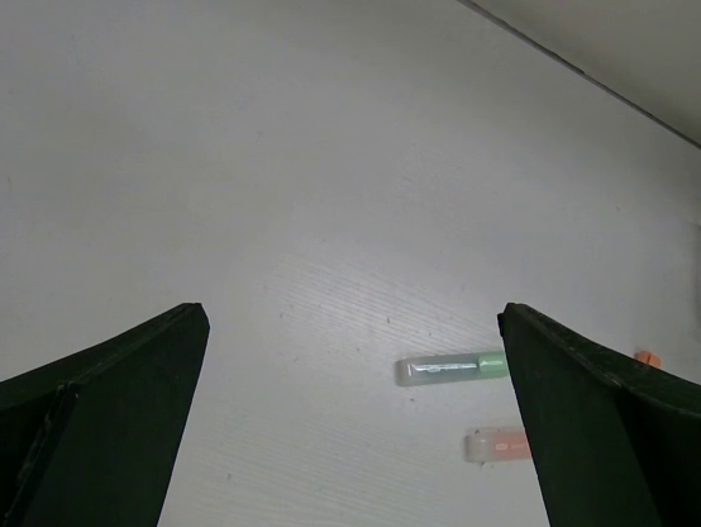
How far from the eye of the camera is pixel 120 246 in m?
0.386

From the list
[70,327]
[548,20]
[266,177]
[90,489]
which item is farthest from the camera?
[548,20]

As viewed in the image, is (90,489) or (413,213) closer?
(90,489)

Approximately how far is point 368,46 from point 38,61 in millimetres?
304

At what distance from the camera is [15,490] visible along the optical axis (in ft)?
0.241

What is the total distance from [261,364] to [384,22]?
390mm

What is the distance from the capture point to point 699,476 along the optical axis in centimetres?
6.0

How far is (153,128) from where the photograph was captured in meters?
0.421

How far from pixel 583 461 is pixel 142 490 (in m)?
0.094

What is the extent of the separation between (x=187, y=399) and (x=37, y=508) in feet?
0.195

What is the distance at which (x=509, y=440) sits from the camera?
0.454m

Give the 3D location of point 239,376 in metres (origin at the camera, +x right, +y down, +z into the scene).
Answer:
(-0.086, 0.088, 0.391)

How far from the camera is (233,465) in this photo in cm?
37.2

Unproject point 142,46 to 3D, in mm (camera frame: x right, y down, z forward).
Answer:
(-182, -190, 437)

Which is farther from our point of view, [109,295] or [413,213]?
[413,213]

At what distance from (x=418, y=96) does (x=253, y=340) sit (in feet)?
1.022

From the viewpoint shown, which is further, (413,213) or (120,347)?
(413,213)

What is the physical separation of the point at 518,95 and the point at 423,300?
0.298 m

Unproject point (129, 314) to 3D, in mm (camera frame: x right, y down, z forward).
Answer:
(-164, 38, 375)

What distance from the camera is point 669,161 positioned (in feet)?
2.155

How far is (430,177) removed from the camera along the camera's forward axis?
0.506m

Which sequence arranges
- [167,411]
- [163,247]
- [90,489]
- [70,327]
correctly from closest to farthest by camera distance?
[90,489], [167,411], [70,327], [163,247]

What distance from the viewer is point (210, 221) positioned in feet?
1.363
